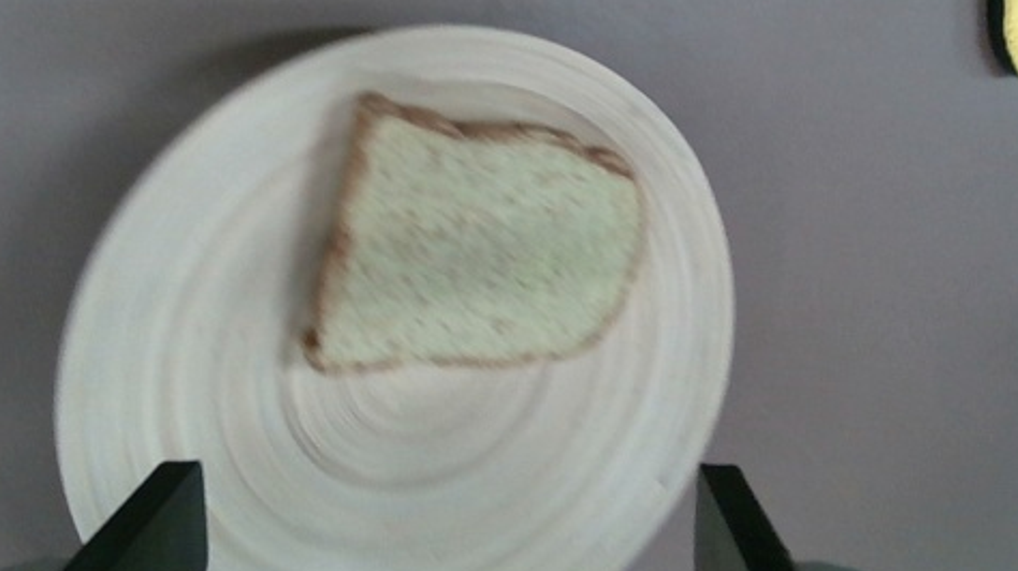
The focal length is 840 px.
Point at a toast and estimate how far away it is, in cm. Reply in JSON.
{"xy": [475, 243], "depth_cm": 35.3}
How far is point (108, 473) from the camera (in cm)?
31.0
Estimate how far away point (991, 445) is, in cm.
63.8
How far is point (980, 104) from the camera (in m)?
0.550
